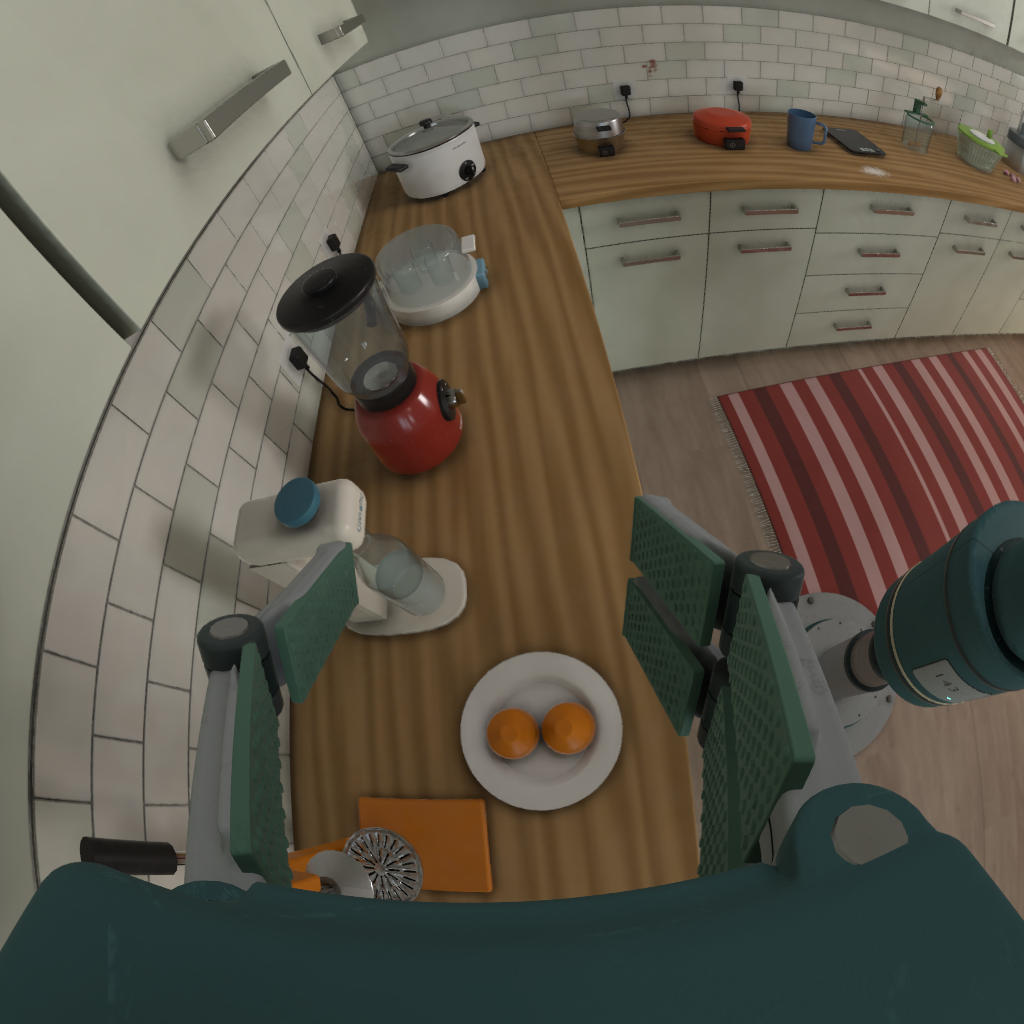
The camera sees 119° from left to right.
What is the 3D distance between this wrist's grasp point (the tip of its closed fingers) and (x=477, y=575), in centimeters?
57.7

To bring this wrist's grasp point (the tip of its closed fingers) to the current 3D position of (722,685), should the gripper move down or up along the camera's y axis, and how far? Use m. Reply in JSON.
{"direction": "down", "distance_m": 0.020}

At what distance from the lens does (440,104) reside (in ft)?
4.267

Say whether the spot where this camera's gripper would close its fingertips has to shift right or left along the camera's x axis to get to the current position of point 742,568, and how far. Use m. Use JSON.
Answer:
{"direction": "right", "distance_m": 0.065}

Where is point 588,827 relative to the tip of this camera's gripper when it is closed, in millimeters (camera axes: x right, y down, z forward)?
(107, 387, 379)

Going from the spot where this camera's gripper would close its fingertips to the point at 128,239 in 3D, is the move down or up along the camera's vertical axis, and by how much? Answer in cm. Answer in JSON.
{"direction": "up", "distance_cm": 17.9}

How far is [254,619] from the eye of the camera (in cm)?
12.0

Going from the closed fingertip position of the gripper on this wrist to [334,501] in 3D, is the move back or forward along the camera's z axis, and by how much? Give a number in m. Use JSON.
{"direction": "forward", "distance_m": 0.299}

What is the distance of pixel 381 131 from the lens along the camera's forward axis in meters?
1.366

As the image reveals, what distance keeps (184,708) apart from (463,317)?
2.946 ft

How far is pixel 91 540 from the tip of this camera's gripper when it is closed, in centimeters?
51.4

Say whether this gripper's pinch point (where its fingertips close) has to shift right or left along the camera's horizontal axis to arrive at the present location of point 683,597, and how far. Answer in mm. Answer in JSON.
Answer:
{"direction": "right", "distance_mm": 57}

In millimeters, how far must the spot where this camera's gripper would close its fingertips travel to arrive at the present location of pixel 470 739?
535

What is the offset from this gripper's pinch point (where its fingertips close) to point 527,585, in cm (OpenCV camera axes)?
(3.0, 8.0, 54.7)

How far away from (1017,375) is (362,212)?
3108 millimetres

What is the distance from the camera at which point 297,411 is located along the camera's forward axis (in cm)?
89.9

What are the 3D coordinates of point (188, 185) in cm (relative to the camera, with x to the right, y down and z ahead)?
(-21.6, -21.9, 22.9)

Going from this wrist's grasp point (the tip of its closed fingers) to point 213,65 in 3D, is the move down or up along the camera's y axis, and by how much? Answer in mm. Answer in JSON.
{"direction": "up", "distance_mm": 389}

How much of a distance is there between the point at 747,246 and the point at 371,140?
1372 millimetres

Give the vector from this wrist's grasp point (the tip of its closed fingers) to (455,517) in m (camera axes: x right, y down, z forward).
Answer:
(-0.085, -0.019, 0.623)
